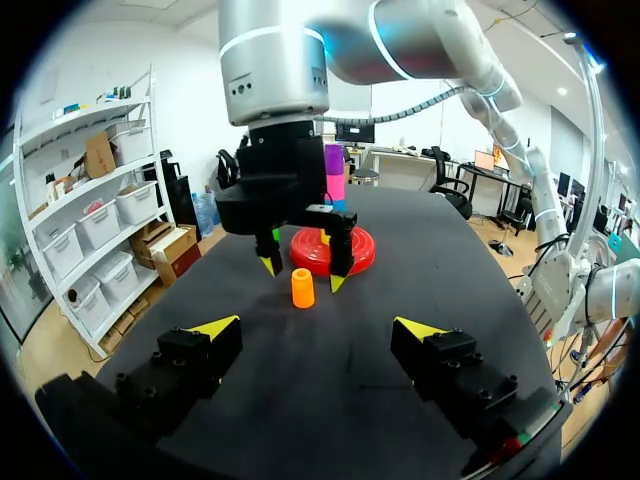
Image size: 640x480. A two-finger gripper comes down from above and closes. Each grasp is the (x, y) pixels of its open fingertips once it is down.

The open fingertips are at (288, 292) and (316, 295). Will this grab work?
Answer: Yes

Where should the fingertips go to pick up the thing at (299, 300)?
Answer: [[285, 292], [319, 289]]

